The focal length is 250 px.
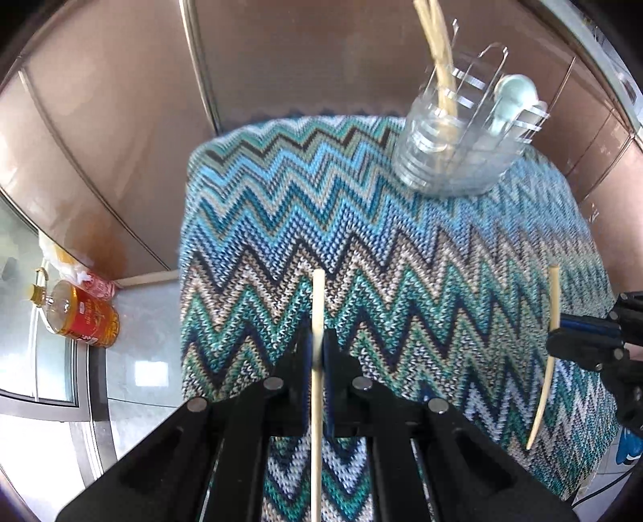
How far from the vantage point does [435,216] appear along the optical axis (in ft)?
0.709

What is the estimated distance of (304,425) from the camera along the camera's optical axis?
0.227ft

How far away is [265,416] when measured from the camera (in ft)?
0.217

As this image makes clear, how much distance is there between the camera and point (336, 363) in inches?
3.68

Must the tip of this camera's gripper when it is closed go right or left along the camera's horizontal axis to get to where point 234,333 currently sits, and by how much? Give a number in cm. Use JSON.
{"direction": "left", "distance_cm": 5.8}

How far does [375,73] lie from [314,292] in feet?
0.932

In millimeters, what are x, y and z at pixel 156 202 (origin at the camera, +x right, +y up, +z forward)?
(-293, 122, 364)

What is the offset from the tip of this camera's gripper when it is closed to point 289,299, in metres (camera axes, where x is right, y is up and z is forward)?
(-0.020, 0.013, 0.048)

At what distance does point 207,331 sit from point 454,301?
0.635ft

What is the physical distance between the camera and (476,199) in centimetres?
23.0

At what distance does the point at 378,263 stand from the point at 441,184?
107 mm

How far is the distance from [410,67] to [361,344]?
0.326 metres

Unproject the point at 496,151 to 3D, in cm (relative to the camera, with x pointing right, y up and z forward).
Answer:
(16.6, 11.0, 16.6)

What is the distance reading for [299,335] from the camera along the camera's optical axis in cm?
11.6

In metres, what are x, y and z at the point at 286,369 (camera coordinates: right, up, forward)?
(-0.012, -0.039, 0.091)

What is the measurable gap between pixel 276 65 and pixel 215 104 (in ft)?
0.297

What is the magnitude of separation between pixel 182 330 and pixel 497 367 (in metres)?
0.258

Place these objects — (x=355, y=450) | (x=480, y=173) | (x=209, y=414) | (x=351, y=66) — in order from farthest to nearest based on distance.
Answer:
(x=351, y=66)
(x=480, y=173)
(x=355, y=450)
(x=209, y=414)

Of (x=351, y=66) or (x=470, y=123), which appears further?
(x=351, y=66)

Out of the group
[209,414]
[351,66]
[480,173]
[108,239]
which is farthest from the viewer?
[108,239]

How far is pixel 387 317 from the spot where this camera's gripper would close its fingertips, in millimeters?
69

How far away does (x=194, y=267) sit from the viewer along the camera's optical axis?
0.576 ft

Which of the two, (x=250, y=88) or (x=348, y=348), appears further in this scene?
(x=250, y=88)

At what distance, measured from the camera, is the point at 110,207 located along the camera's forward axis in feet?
1.096

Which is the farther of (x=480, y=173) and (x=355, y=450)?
(x=480, y=173)

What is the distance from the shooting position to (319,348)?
118 millimetres

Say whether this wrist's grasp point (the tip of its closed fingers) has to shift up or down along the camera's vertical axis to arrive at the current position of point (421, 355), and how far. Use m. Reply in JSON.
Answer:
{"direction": "down", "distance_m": 0.029}
